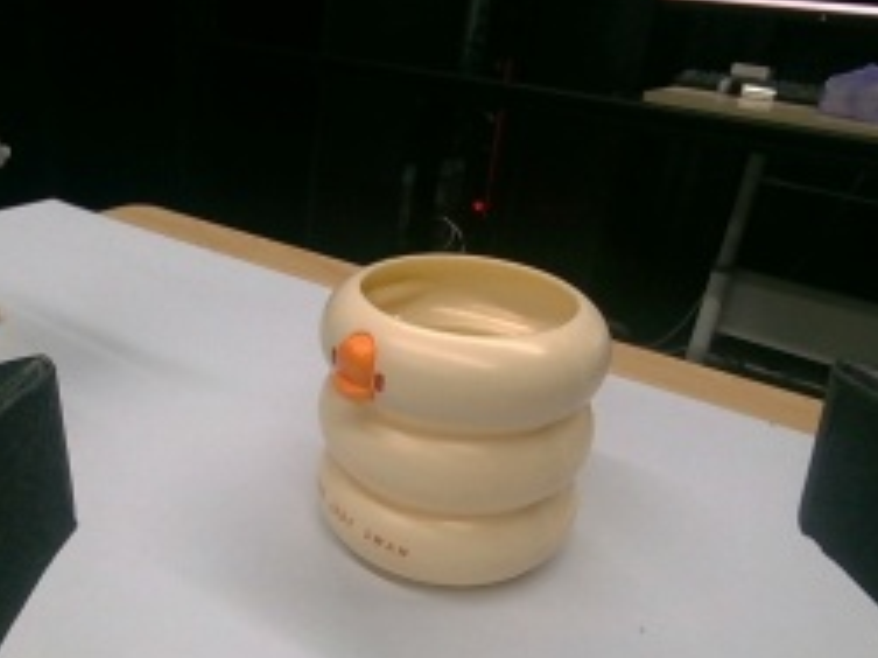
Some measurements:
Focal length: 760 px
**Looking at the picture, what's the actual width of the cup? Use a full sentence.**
In reality, the cup is 9.6 cm wide.

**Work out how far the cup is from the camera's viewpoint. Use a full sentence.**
The cup has a depth from the camera of 23.8 cm.

